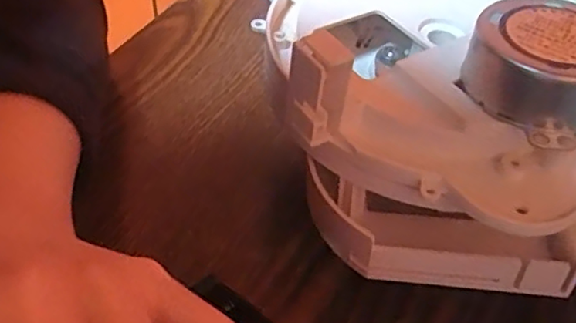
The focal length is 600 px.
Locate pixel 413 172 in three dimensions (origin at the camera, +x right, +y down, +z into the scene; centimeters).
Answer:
(4.1, 0.3, 19.7)

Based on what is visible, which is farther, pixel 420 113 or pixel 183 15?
pixel 183 15

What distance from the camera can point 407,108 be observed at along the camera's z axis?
201 millimetres

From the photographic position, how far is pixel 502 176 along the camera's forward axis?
201 millimetres

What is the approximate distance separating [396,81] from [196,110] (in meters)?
0.134

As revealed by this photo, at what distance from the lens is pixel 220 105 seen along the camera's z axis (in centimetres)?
31.4

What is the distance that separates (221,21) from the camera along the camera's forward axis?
0.377 metres

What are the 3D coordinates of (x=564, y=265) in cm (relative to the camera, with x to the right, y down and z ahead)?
(8.8, 3.3, 19.7)

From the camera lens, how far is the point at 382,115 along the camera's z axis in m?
0.202

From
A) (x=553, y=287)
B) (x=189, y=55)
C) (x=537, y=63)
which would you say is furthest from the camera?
(x=189, y=55)

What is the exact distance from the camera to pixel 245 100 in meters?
0.313

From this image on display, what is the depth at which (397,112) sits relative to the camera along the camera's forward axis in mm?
201

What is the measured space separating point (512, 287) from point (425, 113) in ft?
0.214

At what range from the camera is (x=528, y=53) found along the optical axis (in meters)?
0.183

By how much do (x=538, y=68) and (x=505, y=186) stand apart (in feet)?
0.137

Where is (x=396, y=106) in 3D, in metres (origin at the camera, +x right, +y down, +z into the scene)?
(0.036, -0.018, 0.202)

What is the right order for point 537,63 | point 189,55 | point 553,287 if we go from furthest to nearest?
point 189,55, point 553,287, point 537,63

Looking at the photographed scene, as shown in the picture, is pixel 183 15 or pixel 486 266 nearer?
pixel 486 266

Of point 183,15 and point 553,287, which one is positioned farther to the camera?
point 183,15

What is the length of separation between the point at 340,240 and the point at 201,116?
0.127 m

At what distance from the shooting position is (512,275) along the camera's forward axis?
20.1 centimetres

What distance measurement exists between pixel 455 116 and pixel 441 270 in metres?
0.051

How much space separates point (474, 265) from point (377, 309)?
0.044 m
